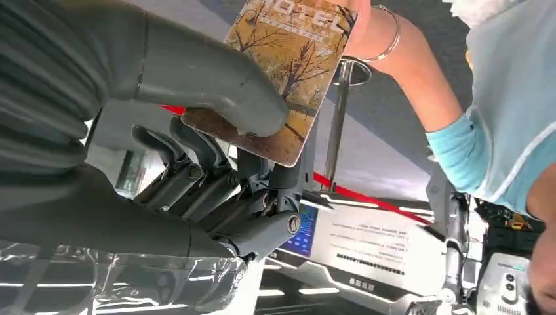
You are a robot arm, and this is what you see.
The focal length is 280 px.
<question>Would you say the spot at 311,223 or the spot at 363,105 is farther from the camera? Use a full sentence.</question>
<answer>Measured from the camera, the farther of the spot at 311,223 and the spot at 363,105 is the spot at 311,223.</answer>
<question>Would you say the spot at 336,231 or the spot at 360,135 is farther from the camera? Use a full sentence.</question>
<answer>Measured from the camera, the farther of the spot at 336,231 and the spot at 360,135 is the spot at 336,231.</answer>
<question>Would you say the spot at 353,123 or the spot at 447,69 is farther from the camera? Use a full sentence.</question>
<answer>Measured from the camera, the farther of the spot at 353,123 and the spot at 447,69 is the spot at 353,123.</answer>
<question>Please verify whether the lens is less than 6 ft from the spot at 520,262. Write 1 for yes and 0 for no.</question>
<answer>1</answer>
